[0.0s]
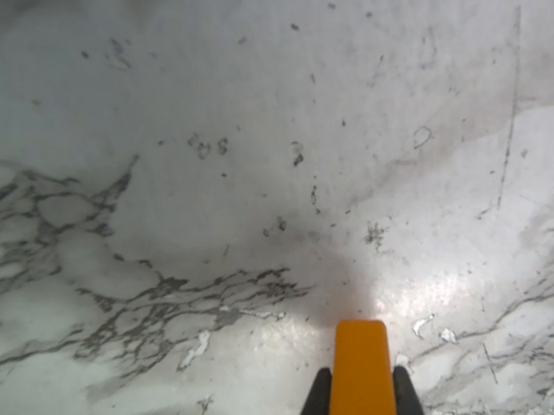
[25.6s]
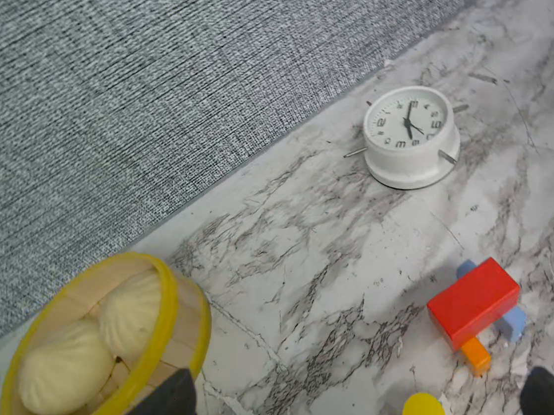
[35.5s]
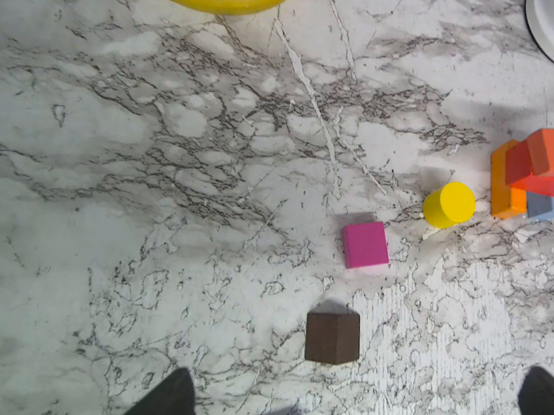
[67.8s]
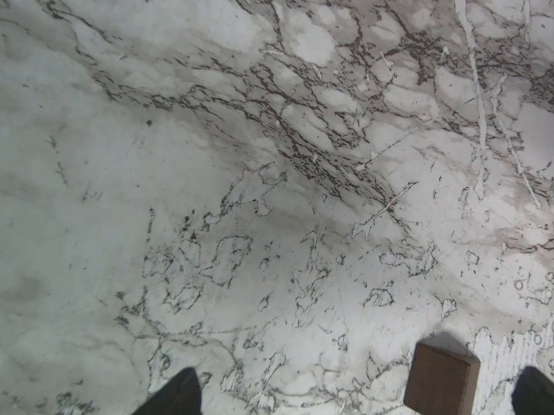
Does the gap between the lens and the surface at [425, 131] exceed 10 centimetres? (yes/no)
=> Yes.
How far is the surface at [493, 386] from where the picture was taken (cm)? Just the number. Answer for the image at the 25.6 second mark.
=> 22.4
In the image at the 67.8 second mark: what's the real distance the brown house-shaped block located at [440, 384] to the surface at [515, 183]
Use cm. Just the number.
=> 11.4
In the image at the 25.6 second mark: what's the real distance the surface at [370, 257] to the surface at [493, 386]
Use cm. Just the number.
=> 14.8
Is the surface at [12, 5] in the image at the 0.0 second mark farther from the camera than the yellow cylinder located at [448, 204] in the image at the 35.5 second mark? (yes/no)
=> No.
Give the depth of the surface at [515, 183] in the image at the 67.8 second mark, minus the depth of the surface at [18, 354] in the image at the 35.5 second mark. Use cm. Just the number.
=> -6.9
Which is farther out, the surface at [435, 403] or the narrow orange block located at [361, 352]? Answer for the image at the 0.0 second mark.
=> surface at [435, 403]
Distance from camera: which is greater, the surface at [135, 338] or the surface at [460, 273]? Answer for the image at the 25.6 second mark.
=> surface at [135, 338]
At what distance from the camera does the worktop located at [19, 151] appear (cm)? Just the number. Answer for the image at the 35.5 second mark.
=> 26.7
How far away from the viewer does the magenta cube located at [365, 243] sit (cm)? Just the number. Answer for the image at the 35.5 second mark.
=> 23.7
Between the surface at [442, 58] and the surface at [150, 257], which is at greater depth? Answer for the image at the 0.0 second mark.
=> surface at [150, 257]
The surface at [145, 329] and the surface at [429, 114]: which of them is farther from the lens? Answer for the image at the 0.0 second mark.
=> surface at [145, 329]
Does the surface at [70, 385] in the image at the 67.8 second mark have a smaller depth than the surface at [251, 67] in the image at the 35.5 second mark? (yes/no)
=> Yes.
